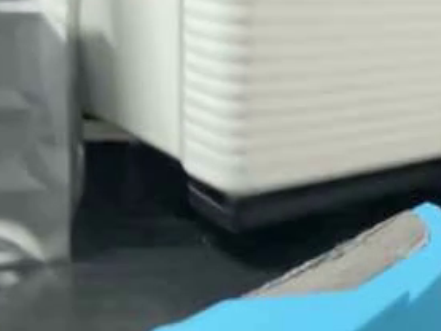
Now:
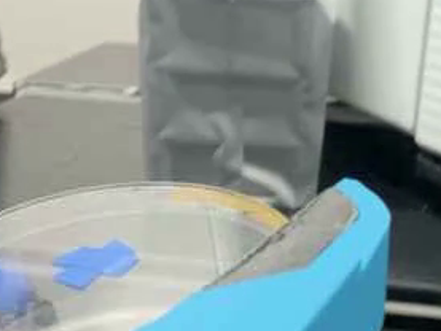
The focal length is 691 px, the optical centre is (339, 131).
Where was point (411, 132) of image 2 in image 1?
[179, 159]
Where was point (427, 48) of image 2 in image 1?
[184, 65]
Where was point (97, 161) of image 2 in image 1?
out of view
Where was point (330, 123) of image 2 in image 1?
[122, 144]
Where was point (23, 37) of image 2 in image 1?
out of view
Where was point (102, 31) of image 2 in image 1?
out of view
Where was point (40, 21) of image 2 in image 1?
out of view
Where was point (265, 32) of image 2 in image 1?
out of view
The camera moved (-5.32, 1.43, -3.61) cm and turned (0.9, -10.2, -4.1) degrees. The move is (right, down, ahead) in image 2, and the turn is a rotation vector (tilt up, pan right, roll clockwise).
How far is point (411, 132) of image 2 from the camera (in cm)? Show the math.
Match in image 1: (179, 159)
Lens distortion: small
Without the rotation = (179, 159) rotated by (-0.9, 10.2, 4.1) degrees = (303, 162)
Shift in x = 303 - 411 = -108 px
Pixels from centre = 303 - 339 = -36 px
Depth = (focal length * move right - pixels from centre * move ahead) / shift = (691 * (-5.32) - (-36) * (-3.61)) / (-108) = (-3676.12 - 129.96) / (-108) = -3806.08 / (-108) = 35.2 cm
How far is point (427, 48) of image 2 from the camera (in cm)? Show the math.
Match in image 1: (184, 65)
Lens distortion: small
Without the rotation = (184, 65) rotated by (-0.9, 10.2, 4.1) degrees = (314, 71)
Shift in x = 314 - 427 = -113 px
Pixels from centre = 314 - 339 = -25 px
Depth = (focal length * move right - pixels from centre * move ahead) / shift = (691 * (-5.32) - (-25) * (-3.61)) / (-113) = (-3676.12 - 90.25) / (-113) = -3766.37 / (-113) = 33.3 cm
